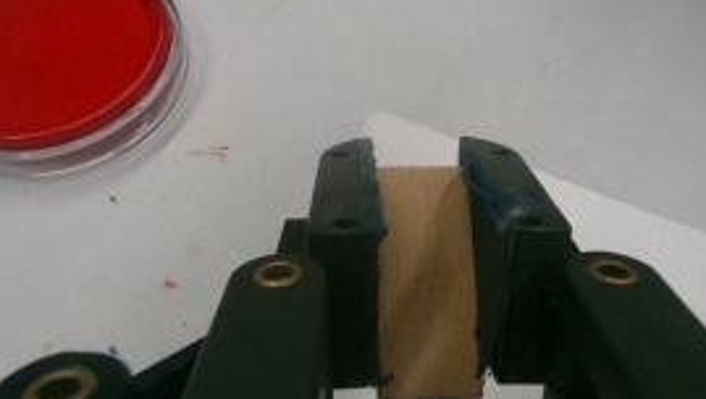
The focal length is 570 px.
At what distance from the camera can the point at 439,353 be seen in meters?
0.090

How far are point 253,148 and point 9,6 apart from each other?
9.1cm

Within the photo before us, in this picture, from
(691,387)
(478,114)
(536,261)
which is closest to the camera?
(691,387)

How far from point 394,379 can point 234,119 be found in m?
0.117

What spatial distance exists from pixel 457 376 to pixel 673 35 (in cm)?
16.7

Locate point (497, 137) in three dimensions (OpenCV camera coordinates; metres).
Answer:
(0.045, -0.019, 0.178)

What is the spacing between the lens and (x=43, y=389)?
62 mm

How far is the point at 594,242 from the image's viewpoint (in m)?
0.160

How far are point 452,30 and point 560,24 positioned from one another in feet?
0.126

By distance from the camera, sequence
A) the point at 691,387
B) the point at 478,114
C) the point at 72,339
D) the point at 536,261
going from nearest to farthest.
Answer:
the point at 691,387 < the point at 536,261 < the point at 72,339 < the point at 478,114

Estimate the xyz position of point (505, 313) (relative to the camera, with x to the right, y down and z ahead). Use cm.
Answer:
(2.3, 1.7, 8.3)

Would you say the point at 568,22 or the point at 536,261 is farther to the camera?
the point at 568,22

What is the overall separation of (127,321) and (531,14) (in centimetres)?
16.5

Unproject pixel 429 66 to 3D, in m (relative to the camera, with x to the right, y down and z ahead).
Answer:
(0.026, -0.044, 0.191)

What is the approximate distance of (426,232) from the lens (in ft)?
0.318

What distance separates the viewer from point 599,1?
0.669 feet

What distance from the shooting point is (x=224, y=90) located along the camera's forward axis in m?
0.189

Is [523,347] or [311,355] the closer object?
[311,355]

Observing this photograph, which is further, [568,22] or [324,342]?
[568,22]

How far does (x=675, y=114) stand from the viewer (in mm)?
180

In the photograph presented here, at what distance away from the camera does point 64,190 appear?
6.82 inches

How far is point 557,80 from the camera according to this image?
0.188m

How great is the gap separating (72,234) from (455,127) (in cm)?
11.8
